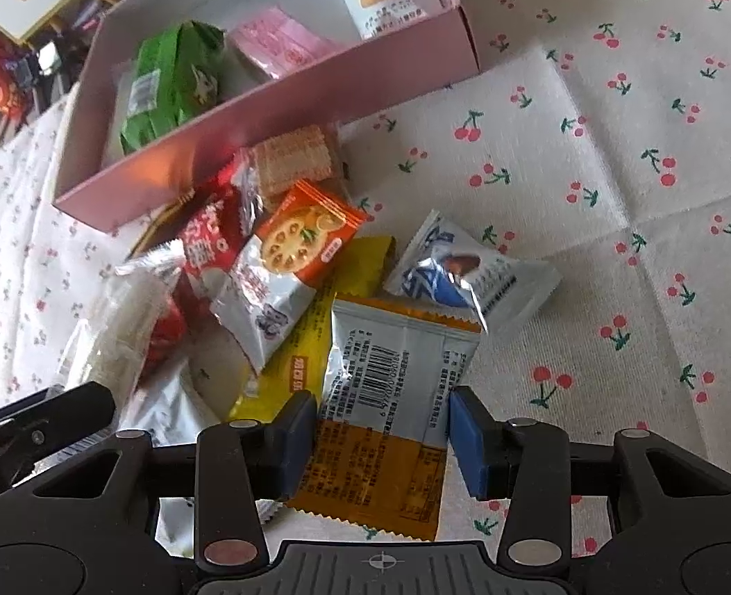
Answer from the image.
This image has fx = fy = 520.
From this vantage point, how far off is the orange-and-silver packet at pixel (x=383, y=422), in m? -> about 0.126 m
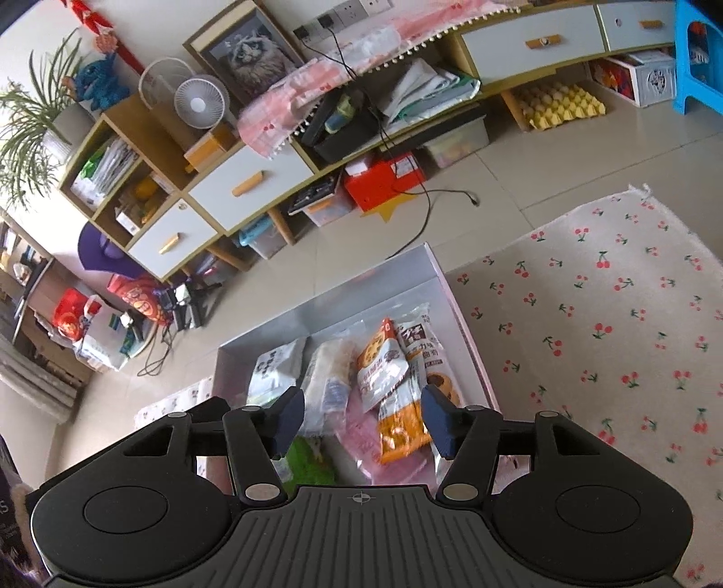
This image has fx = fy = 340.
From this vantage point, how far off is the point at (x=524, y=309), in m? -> about 0.256 m
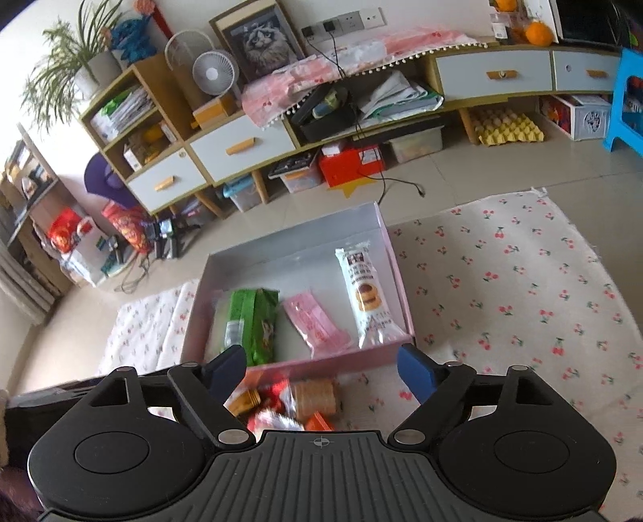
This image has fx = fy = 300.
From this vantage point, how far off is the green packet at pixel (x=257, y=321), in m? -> about 0.312 m
